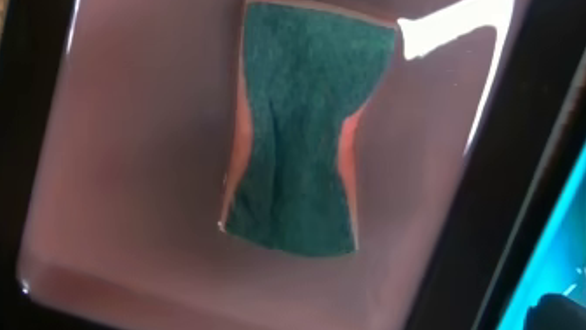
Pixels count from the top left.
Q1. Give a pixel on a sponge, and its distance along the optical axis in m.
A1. <295, 126>, 0.205 meters

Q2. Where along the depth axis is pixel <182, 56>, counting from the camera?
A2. Roughly 0.225 meters from the viewpoint.

